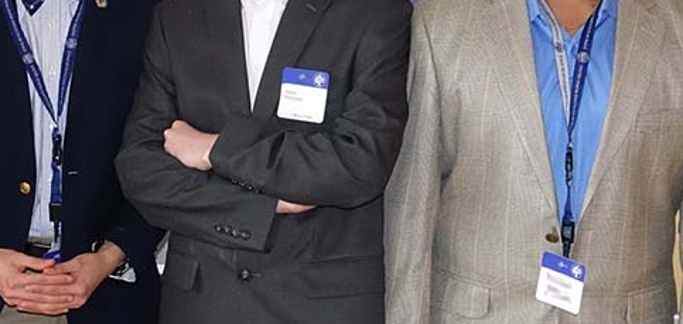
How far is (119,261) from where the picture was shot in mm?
3043

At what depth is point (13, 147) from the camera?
9.80ft

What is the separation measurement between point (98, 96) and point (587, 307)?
1.01 meters

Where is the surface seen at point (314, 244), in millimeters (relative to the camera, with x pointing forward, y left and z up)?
(2858, 50, -150)

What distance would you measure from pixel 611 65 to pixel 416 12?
37 cm

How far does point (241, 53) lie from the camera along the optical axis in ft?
9.46

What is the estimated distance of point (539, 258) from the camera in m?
2.74

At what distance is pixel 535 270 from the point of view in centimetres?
274

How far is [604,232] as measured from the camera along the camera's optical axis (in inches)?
108

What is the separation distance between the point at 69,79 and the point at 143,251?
0.37 meters

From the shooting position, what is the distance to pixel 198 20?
292cm

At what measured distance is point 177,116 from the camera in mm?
2911

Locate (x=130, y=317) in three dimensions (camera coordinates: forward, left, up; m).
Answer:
(3.11, 0.42, -0.31)

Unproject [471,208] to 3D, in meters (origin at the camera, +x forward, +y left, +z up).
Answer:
(2.78, -0.23, -0.08)

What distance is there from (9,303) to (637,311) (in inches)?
45.7

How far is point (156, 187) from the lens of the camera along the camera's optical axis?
2803 mm

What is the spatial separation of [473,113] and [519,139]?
96 millimetres

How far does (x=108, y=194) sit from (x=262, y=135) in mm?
451
